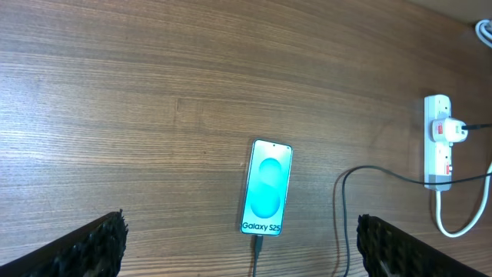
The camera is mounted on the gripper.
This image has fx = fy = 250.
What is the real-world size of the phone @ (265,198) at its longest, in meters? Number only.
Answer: 0.144
